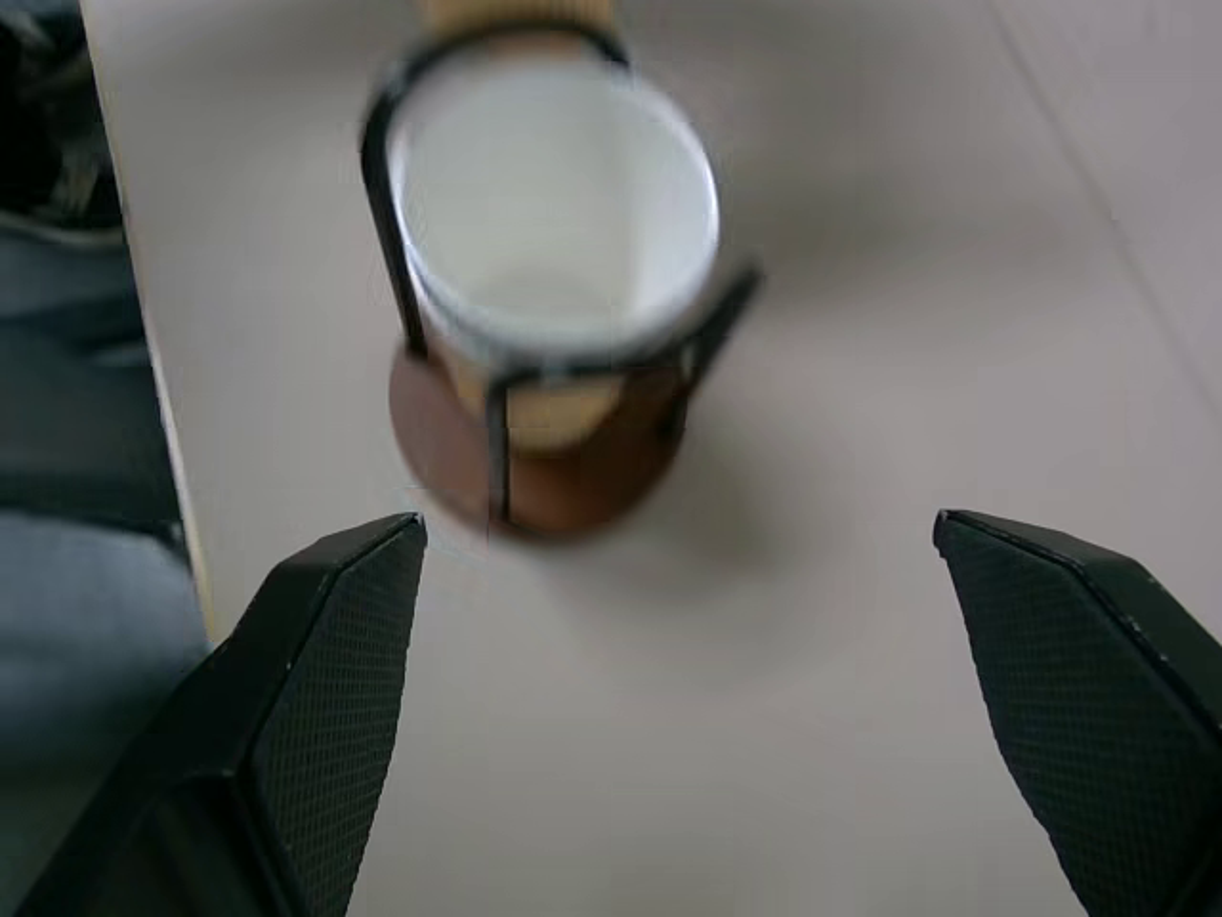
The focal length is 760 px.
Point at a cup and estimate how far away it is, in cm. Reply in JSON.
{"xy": [554, 186], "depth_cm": 20.2}
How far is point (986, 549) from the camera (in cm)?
9.2
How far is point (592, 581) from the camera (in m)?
0.261
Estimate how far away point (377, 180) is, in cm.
16.6
